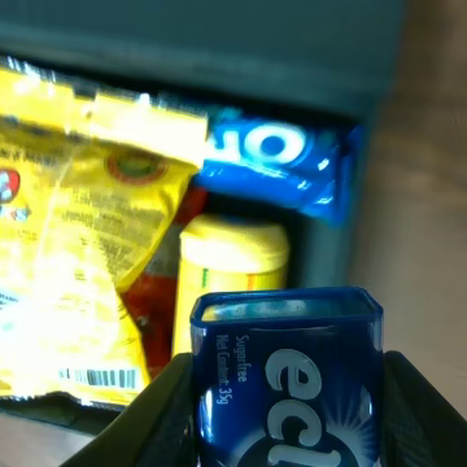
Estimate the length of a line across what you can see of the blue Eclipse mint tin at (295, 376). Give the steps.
True span ≈ 3.8 cm
Edges: (192, 376), (382, 376)
Span in the image = 382 − 192 = 190 px
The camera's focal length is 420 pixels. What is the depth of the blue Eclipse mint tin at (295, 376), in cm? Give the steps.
Depth = focal length × true span ÷ span in the image = 420 × 3.8 ÷ 190 = 8.4 cm
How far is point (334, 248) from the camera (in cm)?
25.3
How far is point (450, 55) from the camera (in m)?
0.229
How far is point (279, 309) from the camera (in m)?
0.088
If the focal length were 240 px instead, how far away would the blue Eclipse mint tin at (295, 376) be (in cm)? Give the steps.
Depth = focal length × true span ÷ span in the image = 240 × 3.8 ÷ 190 = 4.8 cm
